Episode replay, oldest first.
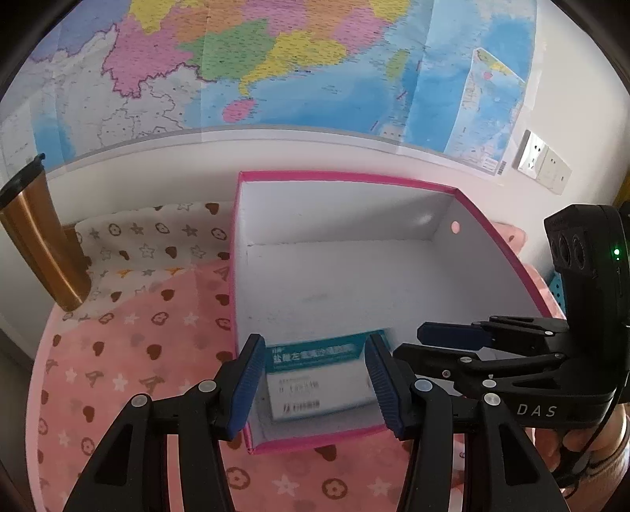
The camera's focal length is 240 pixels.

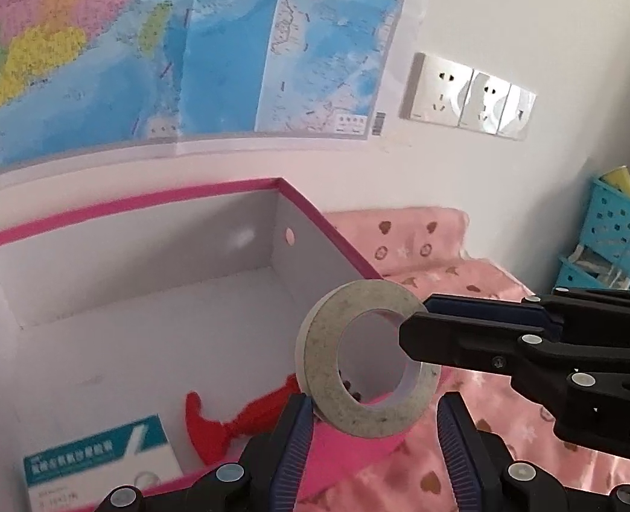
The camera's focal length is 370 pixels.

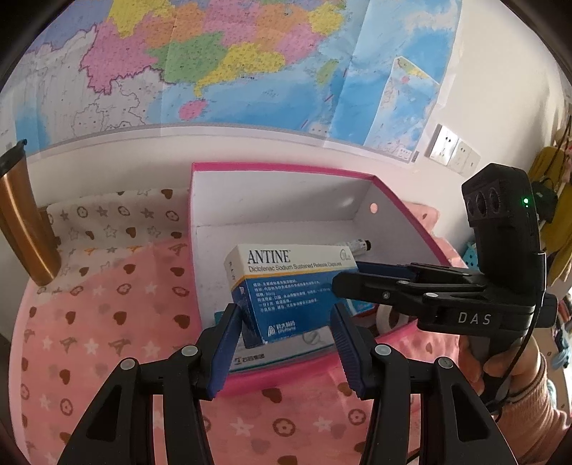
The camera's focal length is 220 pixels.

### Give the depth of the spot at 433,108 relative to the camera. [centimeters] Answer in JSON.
{"result_cm": 28.6}

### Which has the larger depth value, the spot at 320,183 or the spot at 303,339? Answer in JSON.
{"result": "spot at 320,183"}

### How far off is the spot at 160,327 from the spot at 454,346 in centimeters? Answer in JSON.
{"result_cm": 42.1}

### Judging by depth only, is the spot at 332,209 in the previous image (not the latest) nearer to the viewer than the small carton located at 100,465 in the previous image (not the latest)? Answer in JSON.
{"result": false}

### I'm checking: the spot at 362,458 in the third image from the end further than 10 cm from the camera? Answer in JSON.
{"result": true}

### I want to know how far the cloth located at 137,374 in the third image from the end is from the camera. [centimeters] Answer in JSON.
{"result_cm": 17.5}

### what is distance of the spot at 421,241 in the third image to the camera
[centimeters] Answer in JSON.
{"result_cm": 27.0}

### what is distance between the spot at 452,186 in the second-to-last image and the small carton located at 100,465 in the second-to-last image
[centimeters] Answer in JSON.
{"result_cm": 51.6}

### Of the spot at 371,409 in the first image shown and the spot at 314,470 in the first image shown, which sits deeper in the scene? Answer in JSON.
{"result": "spot at 371,409 in the first image shown"}

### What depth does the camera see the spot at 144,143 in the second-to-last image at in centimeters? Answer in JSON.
{"result_cm": 30.1}

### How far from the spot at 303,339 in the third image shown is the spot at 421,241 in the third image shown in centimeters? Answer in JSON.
{"result_cm": 20.9}

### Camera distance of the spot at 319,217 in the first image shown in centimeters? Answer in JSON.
{"result_cm": 28.6}

